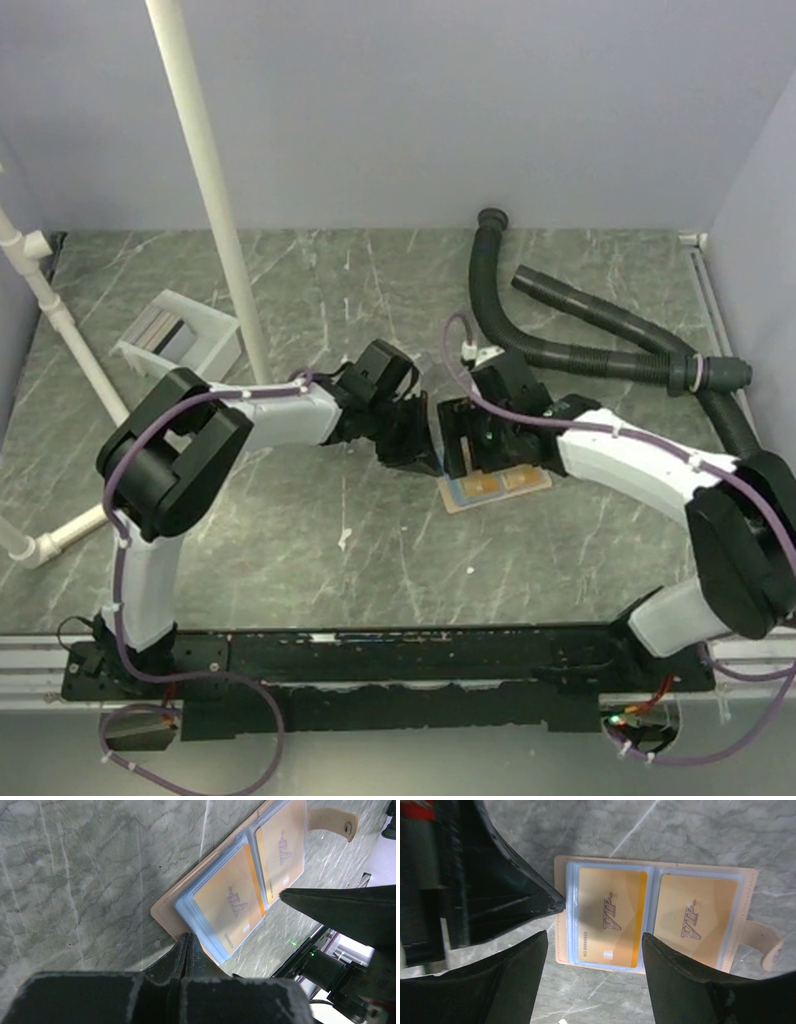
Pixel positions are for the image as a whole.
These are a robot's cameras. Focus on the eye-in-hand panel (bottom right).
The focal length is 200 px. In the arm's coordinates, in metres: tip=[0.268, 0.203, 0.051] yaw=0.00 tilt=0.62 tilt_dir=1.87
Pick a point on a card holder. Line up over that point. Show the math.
Card holder: at (748, 896)
Spot straight below the gripper: (603, 921)
Gap right in the picture: about 0.115 m
Gap up in the picture: about 0.026 m
Picture right, in the arm's axes = (cos(yaw), sin(yaw)) = (cos(0.00), sin(0.00)) = (1.000, 0.000)
Picture up, in the arm's axes = (-sin(yaw), cos(yaw)) = (0.000, 1.000)
Move = gap right * picture right + gap up * picture up = 0.115 * (1.000, 0.000) + 0.026 * (0.000, 1.000) = (0.115, 0.026) m
Goal = tip + move = (0.268, 0.203) + (0.115, 0.026) = (0.383, 0.229) m
Length of the move = sqrt(0.115^2 + 0.026^2) = 0.118 m
Lined up before moving (within 0.02 m)? 0.118 >= 0.02, so no
